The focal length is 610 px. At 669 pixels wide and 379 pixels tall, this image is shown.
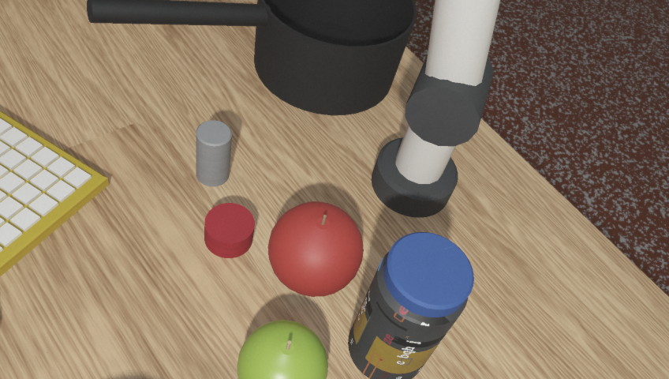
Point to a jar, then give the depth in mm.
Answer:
[410, 305], 394 mm

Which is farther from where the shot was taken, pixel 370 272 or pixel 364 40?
pixel 364 40

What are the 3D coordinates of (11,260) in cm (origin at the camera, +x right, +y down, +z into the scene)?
(-25.8, 5.7, 48.8)

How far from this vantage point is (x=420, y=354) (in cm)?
44.1

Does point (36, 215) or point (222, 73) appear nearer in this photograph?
point (36, 215)

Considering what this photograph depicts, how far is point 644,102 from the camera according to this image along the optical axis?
2.240m

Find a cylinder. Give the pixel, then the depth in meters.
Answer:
(213, 152), 0.541 meters

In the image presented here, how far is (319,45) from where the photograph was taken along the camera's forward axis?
1.950ft

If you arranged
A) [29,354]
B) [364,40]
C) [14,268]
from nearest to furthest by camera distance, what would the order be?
[29,354], [14,268], [364,40]

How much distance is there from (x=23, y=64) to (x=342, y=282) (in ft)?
1.361

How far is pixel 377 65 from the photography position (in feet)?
2.062

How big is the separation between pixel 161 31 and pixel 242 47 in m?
0.095

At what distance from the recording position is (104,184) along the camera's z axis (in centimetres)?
55.1

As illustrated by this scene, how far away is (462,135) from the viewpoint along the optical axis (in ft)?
1.668

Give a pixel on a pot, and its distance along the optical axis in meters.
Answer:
(296, 54), 0.614 meters

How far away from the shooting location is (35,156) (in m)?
0.545

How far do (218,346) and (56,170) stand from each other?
0.216m

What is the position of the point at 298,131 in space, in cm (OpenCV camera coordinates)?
(-3.8, -6.1, 64.5)

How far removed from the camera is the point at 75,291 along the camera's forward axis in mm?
490

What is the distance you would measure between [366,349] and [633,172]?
1808 millimetres
